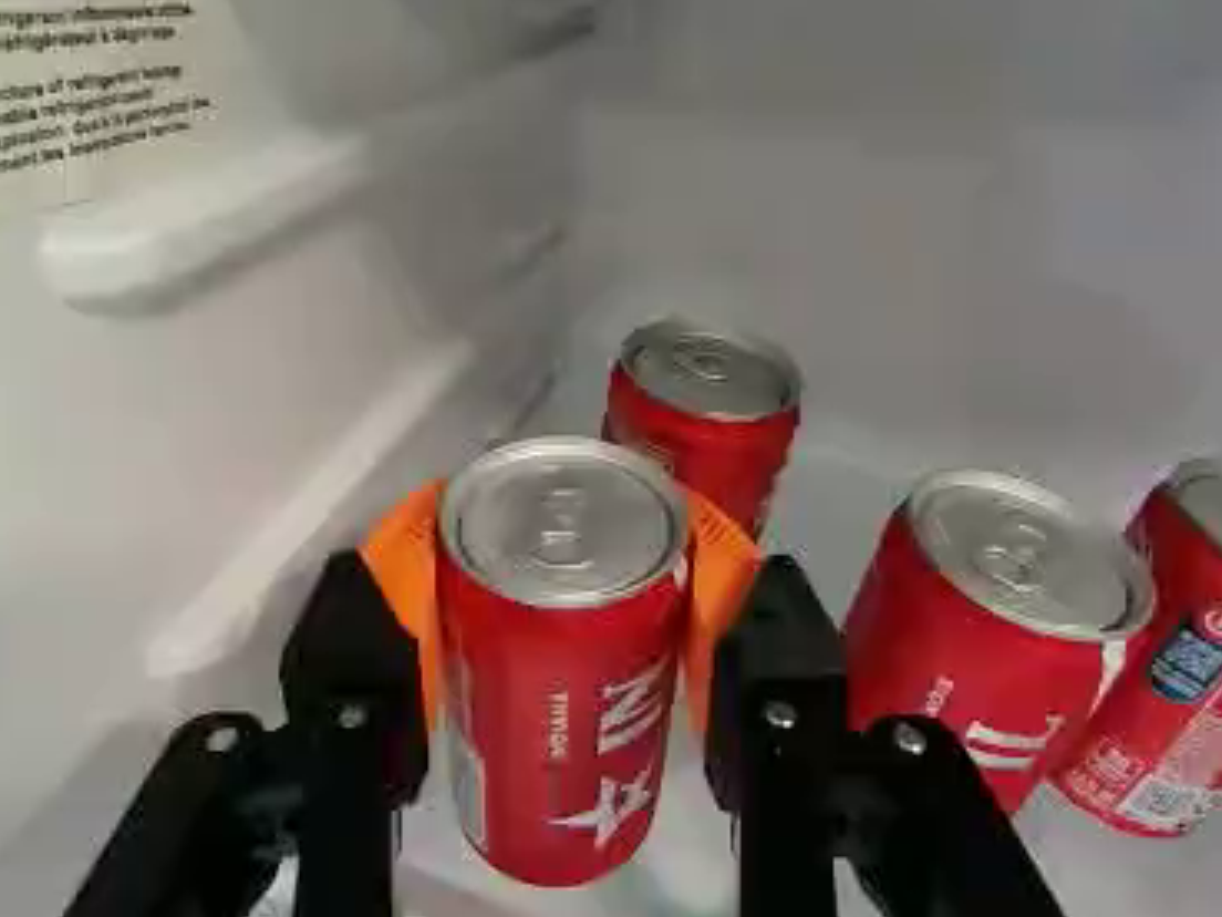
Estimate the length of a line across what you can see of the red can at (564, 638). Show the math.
Real size ≈ 11.0 cm
Edge pixels: (564, 440), (564, 885)
Size in pixels = 885 - 440 = 445 px
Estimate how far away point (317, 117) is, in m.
0.161
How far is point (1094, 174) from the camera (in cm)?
30.8
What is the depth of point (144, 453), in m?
0.139
